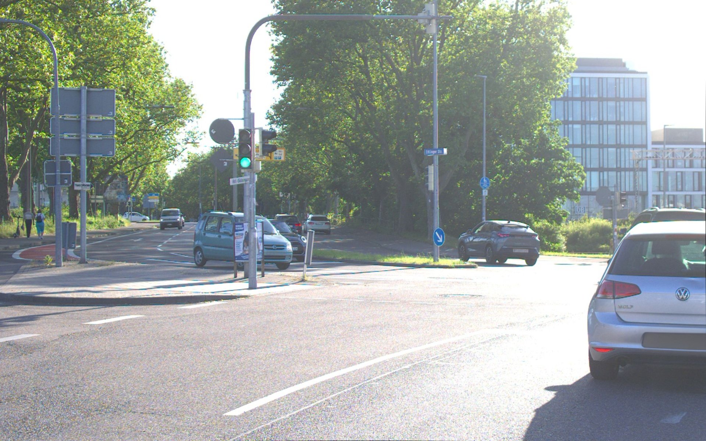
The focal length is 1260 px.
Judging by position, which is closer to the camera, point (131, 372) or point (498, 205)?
point (131, 372)

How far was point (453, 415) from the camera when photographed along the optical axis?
367 inches

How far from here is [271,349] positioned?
13636 mm

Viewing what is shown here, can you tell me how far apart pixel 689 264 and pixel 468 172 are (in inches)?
2325

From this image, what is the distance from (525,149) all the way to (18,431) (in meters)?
63.5

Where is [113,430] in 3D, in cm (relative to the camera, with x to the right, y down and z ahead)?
(-161, 145, 855)

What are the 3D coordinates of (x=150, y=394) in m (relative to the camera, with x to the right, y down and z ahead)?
(-1.63, 1.45, 10.24)

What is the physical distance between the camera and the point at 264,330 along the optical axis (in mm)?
16078

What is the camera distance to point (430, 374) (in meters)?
11.5

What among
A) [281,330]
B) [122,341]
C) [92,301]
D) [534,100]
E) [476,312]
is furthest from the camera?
[534,100]

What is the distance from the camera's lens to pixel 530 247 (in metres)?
45.6

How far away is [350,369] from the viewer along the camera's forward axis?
11.8 m

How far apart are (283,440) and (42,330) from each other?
8.65m

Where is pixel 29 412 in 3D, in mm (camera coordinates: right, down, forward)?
(-2407, 1460, 9435)

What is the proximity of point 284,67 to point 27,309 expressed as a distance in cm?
6056

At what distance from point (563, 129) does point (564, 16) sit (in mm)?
7177

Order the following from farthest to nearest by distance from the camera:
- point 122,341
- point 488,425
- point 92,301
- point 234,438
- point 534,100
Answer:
point 534,100, point 92,301, point 122,341, point 488,425, point 234,438

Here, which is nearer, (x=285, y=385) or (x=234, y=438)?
(x=234, y=438)

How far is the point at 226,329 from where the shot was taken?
16.0 m

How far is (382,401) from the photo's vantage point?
9.98m

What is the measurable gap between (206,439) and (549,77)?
207 ft

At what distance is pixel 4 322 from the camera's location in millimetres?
17288
